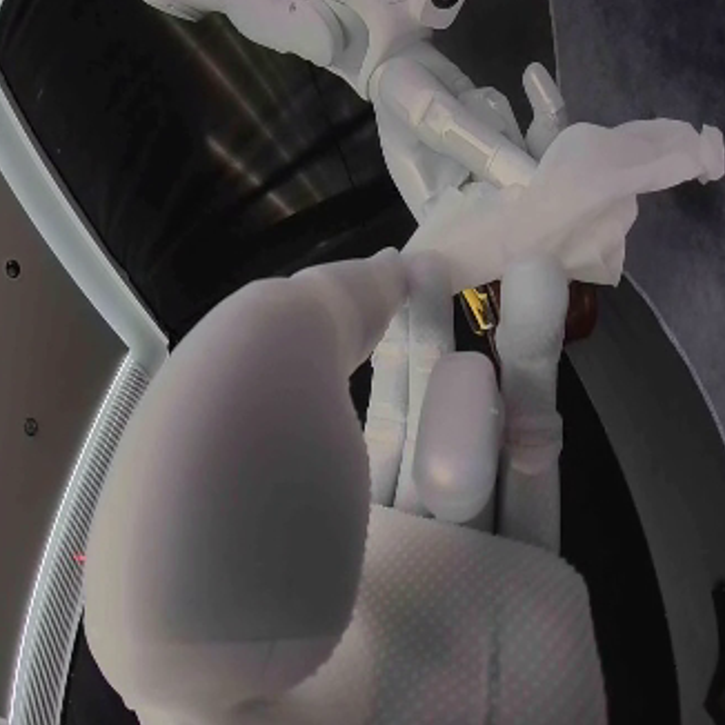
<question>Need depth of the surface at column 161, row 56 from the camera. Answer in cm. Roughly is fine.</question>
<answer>approx. 68 cm</answer>
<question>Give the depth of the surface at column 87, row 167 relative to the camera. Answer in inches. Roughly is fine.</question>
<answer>approx. 35 in</answer>
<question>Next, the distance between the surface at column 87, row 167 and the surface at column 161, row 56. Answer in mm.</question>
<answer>approx. 598 mm</answer>
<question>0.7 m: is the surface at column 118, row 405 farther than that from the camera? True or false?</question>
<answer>true</answer>
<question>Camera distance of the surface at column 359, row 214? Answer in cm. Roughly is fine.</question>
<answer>approx. 113 cm</answer>
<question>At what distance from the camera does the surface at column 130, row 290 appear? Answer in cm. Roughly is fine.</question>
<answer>approx. 125 cm</answer>
